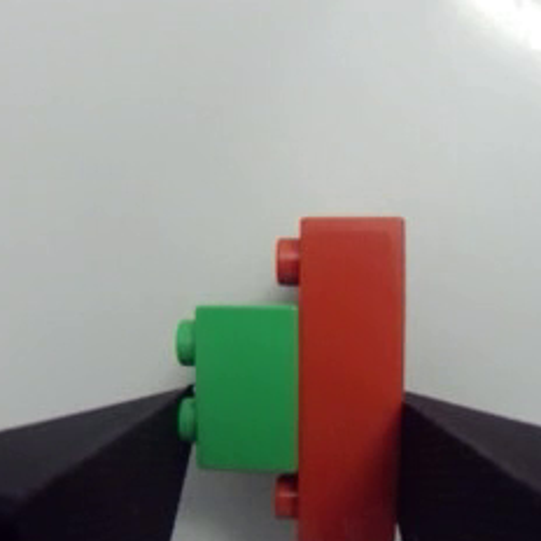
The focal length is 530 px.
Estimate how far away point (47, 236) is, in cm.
14.9
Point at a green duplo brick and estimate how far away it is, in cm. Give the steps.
Pixel: (239, 339)
Endpoints: (236, 306), (236, 469)
Size in the image = 469 - 306 = 163 px
True size ≈ 2.9 cm
Depth = focal length × true size / size in the image = 530 × 2.9 / 163 = 9.4 cm
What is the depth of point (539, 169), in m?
0.133
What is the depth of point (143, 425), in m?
0.071
